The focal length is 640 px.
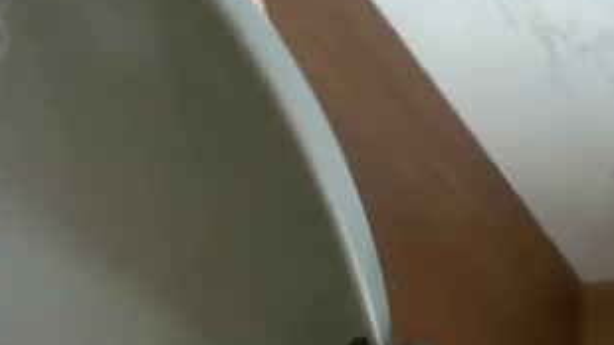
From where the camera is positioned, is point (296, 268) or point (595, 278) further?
point (595, 278)

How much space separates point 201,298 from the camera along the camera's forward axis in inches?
4.66

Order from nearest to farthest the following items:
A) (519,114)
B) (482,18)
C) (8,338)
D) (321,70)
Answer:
(8,338) < (321,70) < (482,18) < (519,114)

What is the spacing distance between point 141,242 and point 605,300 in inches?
35.95

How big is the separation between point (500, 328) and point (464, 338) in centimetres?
8.6

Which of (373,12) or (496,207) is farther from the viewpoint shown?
(496,207)

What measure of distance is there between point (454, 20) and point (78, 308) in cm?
55.9

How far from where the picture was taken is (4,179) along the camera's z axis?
127 millimetres

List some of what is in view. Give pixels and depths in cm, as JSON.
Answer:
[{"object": "mint plate", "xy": [16, 179], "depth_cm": 12.6}]

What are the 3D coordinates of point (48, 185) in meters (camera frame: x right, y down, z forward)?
(-0.047, 0.002, 0.124)

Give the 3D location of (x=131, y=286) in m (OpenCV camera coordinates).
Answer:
(-0.032, 0.021, 0.124)

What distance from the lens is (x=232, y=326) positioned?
4.59 inches

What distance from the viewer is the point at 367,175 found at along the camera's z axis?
1.834ft

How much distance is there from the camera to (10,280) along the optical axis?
0.439 feet

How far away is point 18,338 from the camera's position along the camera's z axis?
5.43 inches

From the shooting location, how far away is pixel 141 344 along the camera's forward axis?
0.418ft

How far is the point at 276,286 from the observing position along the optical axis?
4.31 inches

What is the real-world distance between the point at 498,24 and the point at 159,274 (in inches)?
22.13
